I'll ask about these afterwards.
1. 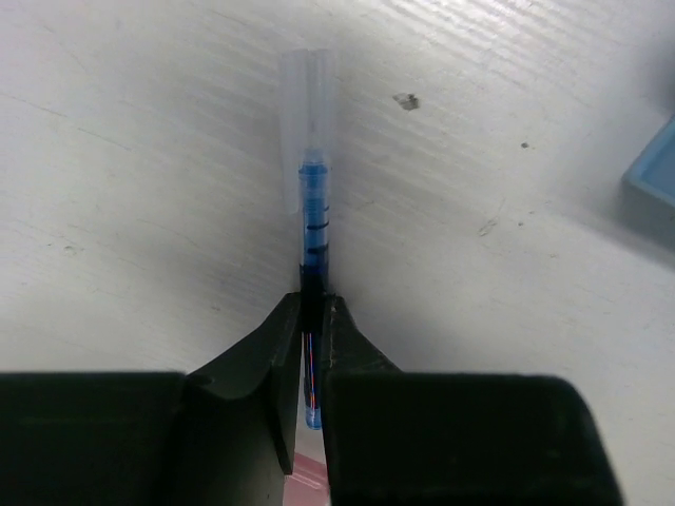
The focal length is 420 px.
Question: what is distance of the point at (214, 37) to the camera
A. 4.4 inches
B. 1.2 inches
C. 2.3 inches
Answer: A. 4.4 inches

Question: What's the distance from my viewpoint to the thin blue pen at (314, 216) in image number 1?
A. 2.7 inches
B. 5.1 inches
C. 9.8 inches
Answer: B. 5.1 inches

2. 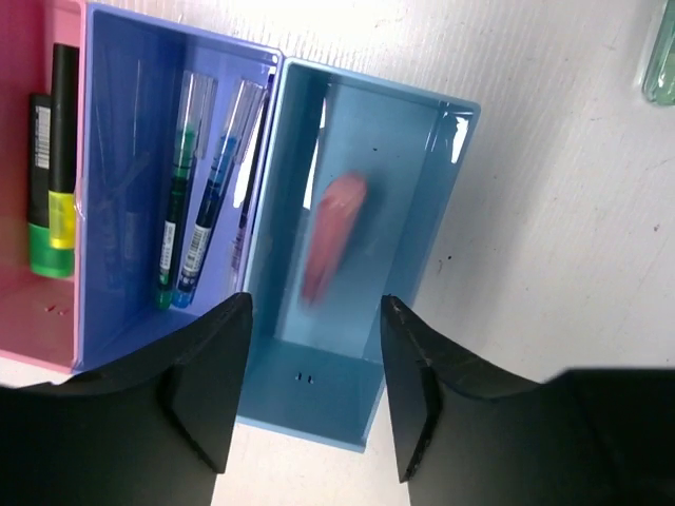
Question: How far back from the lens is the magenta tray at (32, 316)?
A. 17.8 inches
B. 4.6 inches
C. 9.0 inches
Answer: C. 9.0 inches

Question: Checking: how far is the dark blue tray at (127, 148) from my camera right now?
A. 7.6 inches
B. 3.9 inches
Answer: A. 7.6 inches

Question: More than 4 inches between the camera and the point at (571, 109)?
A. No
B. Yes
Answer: B. Yes

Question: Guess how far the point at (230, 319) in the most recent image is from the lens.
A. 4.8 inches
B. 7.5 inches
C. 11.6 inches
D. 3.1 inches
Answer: A. 4.8 inches

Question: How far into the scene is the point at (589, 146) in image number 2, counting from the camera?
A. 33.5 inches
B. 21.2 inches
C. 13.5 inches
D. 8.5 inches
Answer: D. 8.5 inches

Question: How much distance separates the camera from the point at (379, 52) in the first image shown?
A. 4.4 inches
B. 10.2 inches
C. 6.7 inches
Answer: A. 4.4 inches

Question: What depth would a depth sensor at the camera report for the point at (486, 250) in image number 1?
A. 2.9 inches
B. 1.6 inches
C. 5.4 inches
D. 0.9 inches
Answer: C. 5.4 inches

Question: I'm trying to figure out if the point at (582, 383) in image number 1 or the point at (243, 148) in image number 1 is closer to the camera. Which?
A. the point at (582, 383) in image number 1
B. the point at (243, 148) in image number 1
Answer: B. the point at (243, 148) in image number 1

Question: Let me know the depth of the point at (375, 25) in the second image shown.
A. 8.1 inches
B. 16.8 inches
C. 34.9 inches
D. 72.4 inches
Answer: A. 8.1 inches

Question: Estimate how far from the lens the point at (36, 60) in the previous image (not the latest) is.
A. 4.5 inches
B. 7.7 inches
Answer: A. 4.5 inches

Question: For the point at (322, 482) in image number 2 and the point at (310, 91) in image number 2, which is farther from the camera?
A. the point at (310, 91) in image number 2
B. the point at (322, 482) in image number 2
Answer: B. the point at (322, 482) in image number 2

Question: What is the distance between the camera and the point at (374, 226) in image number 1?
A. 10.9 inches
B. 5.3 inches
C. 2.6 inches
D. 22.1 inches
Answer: B. 5.3 inches

